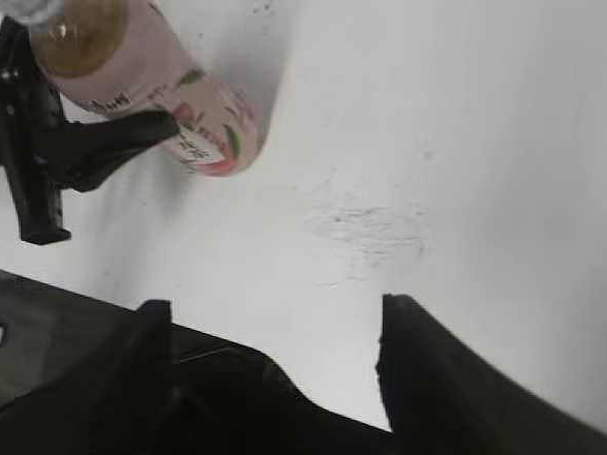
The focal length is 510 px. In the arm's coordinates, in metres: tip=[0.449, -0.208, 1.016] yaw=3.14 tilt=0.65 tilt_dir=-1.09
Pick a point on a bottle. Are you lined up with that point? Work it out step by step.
Bottle: pixel (145, 73)
Spot straight below the gripper: (388, 310)
Offset right in the image ~ -0.094 m
Offset up in the image ~ 0.117 m
Image right, in the arm's axes = (cos(yaw), sin(yaw)) = (cos(3.14), sin(3.14)) = (-1.000, 0.002)
Image up, in the arm's axes = (-sin(yaw), cos(yaw)) = (-0.002, -1.000)
Move = offset right * image right + offset up * image up = -0.094 * (-1.000, 0.002) + 0.117 * (-0.002, -1.000) = (0.094, -0.117) m
New position = tip + move = (0.449, -0.208) + (0.094, -0.117) = (0.543, -0.325) m
Length of the move = sqrt(0.094**2 + (-0.117)**2) = 0.150 m
Lined up (within 0.02 m)? 0.150 >= 0.02, so no
